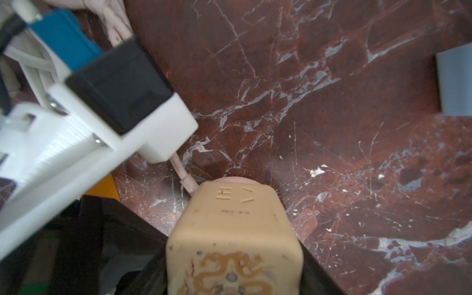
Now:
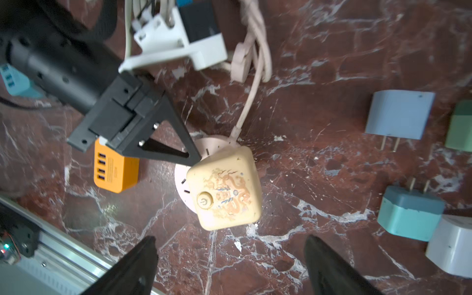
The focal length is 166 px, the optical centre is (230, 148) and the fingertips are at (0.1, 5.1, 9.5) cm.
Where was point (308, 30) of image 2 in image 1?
[302, 12]
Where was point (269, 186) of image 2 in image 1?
[329, 238]
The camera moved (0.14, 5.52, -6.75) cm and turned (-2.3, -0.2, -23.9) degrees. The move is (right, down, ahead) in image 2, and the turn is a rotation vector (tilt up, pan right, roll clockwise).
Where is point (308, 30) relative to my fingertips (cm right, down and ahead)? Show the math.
Same point in image 1: (302, 12)
Lens distortion: small
Corrected for the turn = (302, 12) rotated by (2.3, 0.2, 23.9) degrees = (357, 43)
Parallax in x = 357 - 308 = 49 px
Pixels from centre = 357 - 230 = 127 px
Depth = (focal length * move right - pixels from centre * move ahead) / parallax = (166 * 0.14 - 127 * (-6.75)) / 49 = (23.24 - (-857.25)) / 49 = 880.49 / 49 = 18.0 cm
Right of the camera ~ 8.5 cm
Down from the camera ~ -11.9 cm
From the fingertips = (right, down, depth) - fingertips = (8.5, -11.9, 18.0) - (0.1, 5.1, 9.5) = (8.4, -17.0, 8.5) cm
If I closed now, would that point be between the fingertips? no
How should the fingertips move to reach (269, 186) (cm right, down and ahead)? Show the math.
Same point in image 1: (329, 238)
Lens distortion: small
Corrected for the turn = (329, 238) rotated by (2.3, 0.2, 23.9) degrees = (285, 261)
Parallax in y = 261 - 186 = 75 px
Pixels from centre = 261 - 148 = 113 px
Depth = (focal length * move down - pixels from centre * move ahead) / parallax = (166 * 5.52 - 113 * (-6.75)) / 75 = (916.32 - (-762.75)) / 75 = 1679.07 / 75 = 22.4 cm
Right of the camera ~ 5.3 cm
Down from the camera ~ 4.8 cm
From the fingertips = (right, down, depth) - fingertips = (5.3, 4.8, 22.4) - (0.1, 5.1, 9.5) = (5.2, -0.3, 12.9) cm
If I closed now, would that point be between the fingertips? no
